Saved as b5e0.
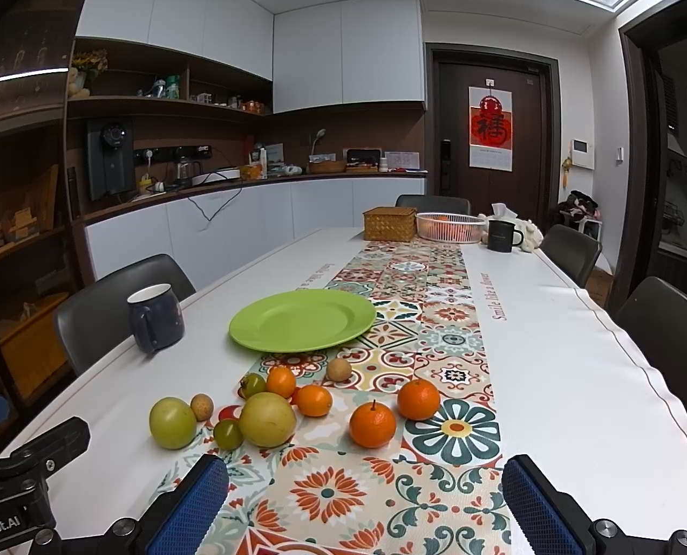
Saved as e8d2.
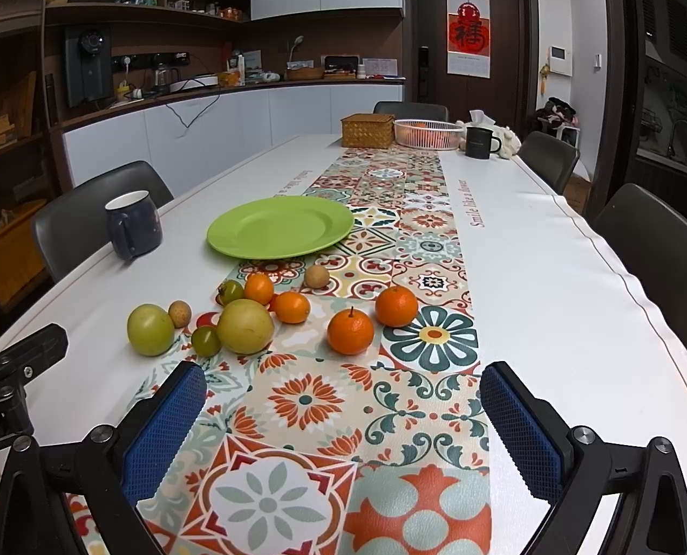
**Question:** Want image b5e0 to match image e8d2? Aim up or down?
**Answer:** Down

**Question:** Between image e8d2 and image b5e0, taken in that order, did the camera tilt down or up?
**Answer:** Up

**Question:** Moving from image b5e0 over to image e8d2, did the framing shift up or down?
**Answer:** Down

